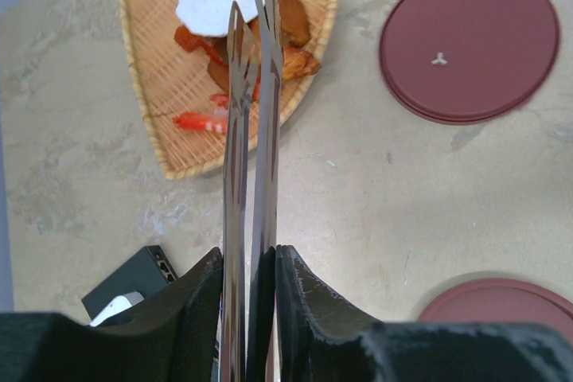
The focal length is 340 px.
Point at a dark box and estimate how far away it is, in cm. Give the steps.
Pixel: (133, 278)
Edge pixels: (84, 307), (167, 259)
Size in the image = sqrt((167 - 84)**2 + (307 - 259)**2) = 96 px
Actual size ~ 10.6 cm
Distance from the camera = focal length * actual size / size in the image = 340 * 10.6 / 96 = 37.5 cm
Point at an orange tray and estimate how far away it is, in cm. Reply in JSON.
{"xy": [161, 95], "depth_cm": 36.8}
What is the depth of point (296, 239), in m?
0.34
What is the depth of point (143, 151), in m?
0.40
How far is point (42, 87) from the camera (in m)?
0.45
